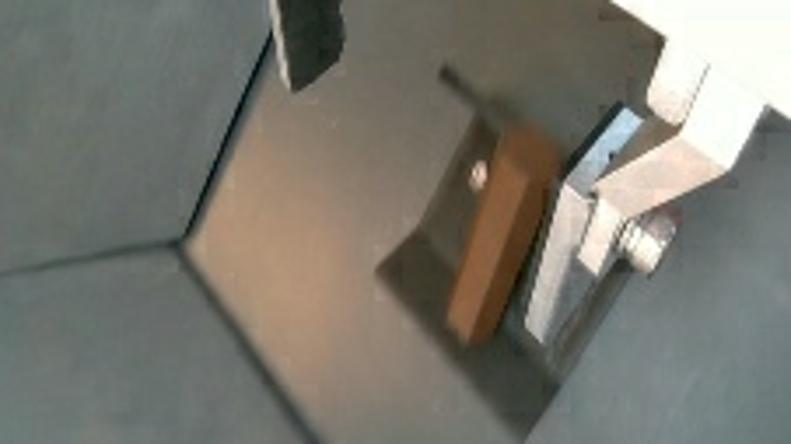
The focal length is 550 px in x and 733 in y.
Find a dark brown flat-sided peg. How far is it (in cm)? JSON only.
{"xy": [526, 166], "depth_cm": 25.6}
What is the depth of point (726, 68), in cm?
7.1
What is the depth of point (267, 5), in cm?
41.2
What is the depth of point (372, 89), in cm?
38.7
